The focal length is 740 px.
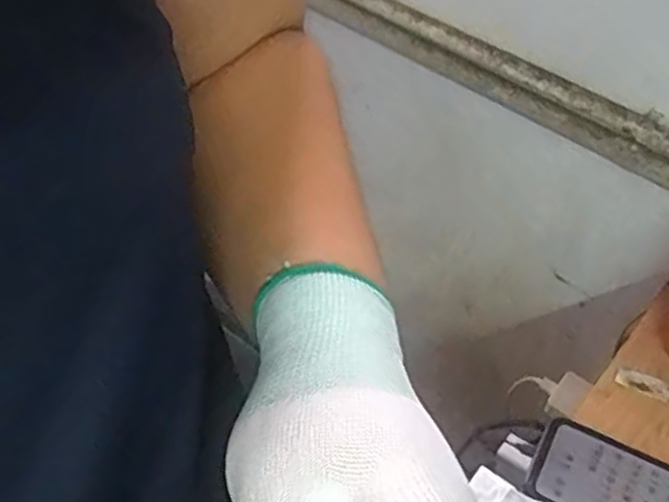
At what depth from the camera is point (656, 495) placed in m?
0.560

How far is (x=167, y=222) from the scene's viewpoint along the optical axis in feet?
0.886

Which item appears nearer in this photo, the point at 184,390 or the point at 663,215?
the point at 184,390

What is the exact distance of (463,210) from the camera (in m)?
0.902

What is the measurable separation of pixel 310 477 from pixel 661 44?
0.678 meters

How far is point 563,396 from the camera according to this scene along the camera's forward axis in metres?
0.719

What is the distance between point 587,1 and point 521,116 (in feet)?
0.398

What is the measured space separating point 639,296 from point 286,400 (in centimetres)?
63.5

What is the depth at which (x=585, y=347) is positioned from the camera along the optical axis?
84.3 centimetres

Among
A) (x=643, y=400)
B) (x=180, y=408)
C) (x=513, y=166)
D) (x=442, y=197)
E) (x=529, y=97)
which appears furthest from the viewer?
(x=442, y=197)

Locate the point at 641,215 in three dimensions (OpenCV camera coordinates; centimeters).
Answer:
(30.0, -3.5, 70.4)

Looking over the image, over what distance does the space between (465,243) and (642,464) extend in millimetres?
405

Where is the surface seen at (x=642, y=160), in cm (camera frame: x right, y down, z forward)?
(28.6, -8.4, 67.0)

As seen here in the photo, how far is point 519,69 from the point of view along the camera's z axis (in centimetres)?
70.1

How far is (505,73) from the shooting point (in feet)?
2.344

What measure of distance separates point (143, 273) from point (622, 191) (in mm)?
561

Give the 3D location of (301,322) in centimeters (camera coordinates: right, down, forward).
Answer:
(-1.1, 2.5, 26.6)

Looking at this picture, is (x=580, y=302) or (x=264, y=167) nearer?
(x=264, y=167)

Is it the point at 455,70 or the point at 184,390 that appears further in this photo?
the point at 455,70

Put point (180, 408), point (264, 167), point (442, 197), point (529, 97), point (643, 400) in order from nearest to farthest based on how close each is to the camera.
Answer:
point (180, 408) < point (264, 167) < point (643, 400) < point (529, 97) < point (442, 197)

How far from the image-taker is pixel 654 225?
2.294ft

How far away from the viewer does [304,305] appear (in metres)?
0.270

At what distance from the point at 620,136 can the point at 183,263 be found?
52.4 cm
